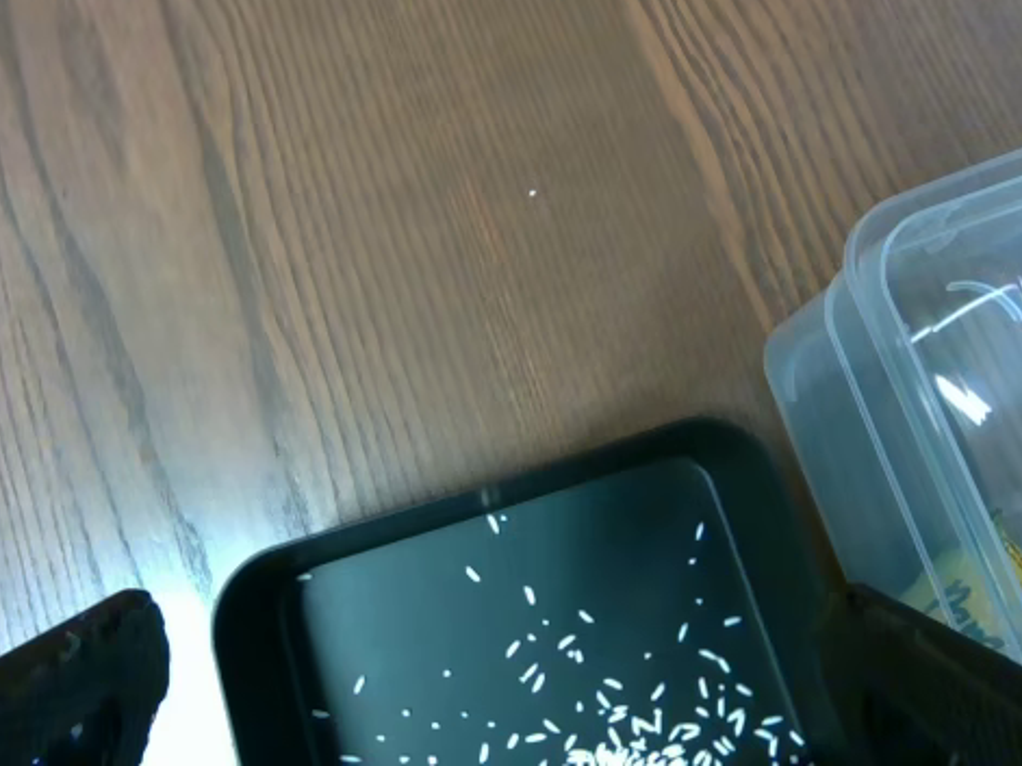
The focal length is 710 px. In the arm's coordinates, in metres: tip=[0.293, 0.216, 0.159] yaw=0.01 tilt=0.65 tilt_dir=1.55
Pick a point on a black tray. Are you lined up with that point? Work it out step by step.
Black tray: at (359, 604)
Going straight down, the gripper lands at: (472, 559)
Offset right in the picture: about -0.041 m
Offset up in the picture: about -0.016 m
Picture right, in the arm's axes = (cos(yaw), sin(yaw)) = (cos(0.01), sin(0.01)) = (1.000, 0.010)
Picture up, in the arm's axes = (-sin(yaw), cos(yaw)) = (-0.010, 1.000)
Move = offset right * picture right + offset up * picture up = -0.041 * (1.000, 0.010) + (-0.016) * (-0.010, 1.000) = (-0.041, -0.016) m
New position = tip + move = (0.293, 0.216) + (-0.041, -0.016) = (0.252, 0.200) m
Length of the move = sqrt((-0.041)^2 + (-0.016)^2) = 0.044 m
Lined up (within 0.02 m)? 0.044 >= 0.02, so no
